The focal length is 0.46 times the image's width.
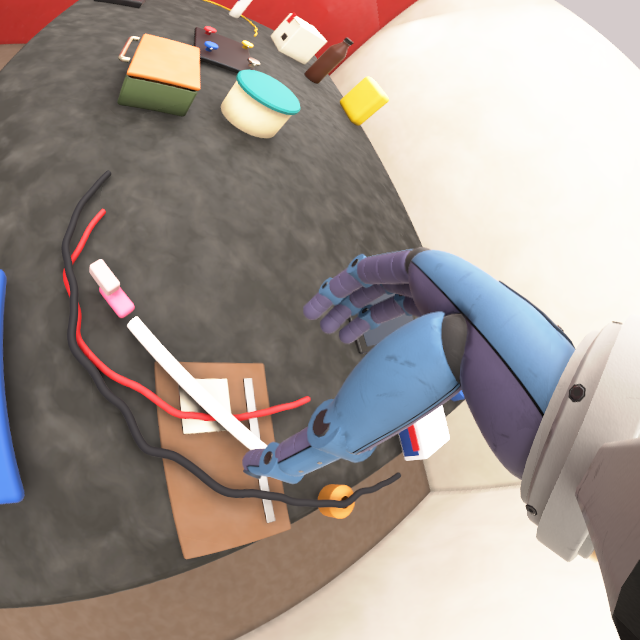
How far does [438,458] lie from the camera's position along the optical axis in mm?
1600

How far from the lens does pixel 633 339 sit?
0.115 feet

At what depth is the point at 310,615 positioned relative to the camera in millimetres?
742

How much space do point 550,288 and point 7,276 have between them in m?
1.74

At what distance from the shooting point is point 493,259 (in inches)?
52.54

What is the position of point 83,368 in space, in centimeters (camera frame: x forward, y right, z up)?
(22.7, -23.8, -4.9)

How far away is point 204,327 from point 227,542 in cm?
25.5

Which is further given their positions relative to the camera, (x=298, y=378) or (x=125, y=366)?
(x=298, y=378)

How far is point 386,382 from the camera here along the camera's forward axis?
0.285 feet

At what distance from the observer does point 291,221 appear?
513 mm

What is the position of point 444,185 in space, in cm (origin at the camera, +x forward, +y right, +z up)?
(148.6, 72.3, 78.1)

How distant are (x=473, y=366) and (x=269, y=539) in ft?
3.98

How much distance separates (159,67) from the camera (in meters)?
0.33

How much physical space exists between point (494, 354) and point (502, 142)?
5.797ft

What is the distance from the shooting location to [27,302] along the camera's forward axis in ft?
0.65

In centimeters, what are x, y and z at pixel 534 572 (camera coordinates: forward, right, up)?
(55.9, 75.4, -88.8)

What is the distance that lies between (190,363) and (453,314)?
0.29 metres

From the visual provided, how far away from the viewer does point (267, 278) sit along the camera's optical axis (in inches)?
16.96

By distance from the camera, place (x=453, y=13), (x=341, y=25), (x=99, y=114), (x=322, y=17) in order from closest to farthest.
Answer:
1. (x=99, y=114)
2. (x=453, y=13)
3. (x=322, y=17)
4. (x=341, y=25)

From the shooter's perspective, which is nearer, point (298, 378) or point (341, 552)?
point (298, 378)

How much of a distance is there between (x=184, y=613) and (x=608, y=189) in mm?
2484

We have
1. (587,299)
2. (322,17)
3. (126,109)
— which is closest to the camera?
(126,109)

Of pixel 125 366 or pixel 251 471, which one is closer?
pixel 251 471
